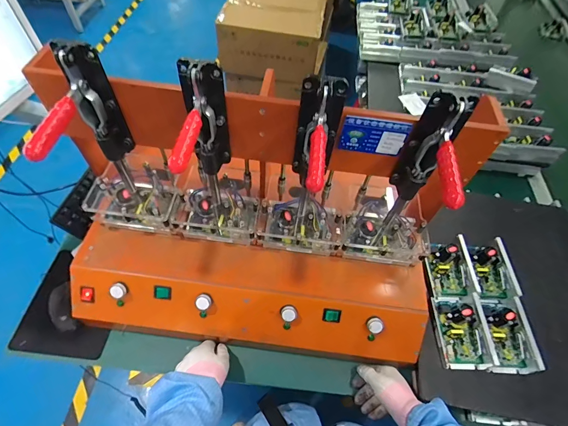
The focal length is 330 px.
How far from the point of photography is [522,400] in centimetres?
55.0

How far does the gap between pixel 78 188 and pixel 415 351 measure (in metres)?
0.77

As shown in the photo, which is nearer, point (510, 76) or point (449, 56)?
point (510, 76)

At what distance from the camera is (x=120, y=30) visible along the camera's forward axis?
7.864 ft

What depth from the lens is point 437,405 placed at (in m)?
0.49

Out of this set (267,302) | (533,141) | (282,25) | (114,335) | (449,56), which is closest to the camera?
(267,302)

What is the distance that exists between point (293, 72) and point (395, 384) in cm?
160.7

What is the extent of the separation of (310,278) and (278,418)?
0.755 ft

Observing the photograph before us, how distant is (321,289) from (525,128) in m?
0.69

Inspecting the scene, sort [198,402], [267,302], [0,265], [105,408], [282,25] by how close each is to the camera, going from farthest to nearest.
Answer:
[282,25] → [0,265] → [105,408] → [267,302] → [198,402]

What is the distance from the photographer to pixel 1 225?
1443mm

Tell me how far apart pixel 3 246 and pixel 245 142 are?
1.50 metres

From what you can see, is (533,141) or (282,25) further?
(282,25)

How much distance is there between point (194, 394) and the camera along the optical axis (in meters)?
0.48

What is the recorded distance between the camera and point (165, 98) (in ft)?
1.47

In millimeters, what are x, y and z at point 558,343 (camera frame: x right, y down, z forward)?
(500, 238, 594)

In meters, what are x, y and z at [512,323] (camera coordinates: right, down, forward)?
(0.410, 0.198, 0.587)

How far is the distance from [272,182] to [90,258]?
36.4 cm

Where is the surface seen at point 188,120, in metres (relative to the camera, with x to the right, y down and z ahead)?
(-0.115, -0.111, 0.393)

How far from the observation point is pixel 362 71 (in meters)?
1.16

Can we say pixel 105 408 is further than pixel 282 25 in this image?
No

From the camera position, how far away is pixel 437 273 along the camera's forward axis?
66.7 centimetres

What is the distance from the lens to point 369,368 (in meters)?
0.60
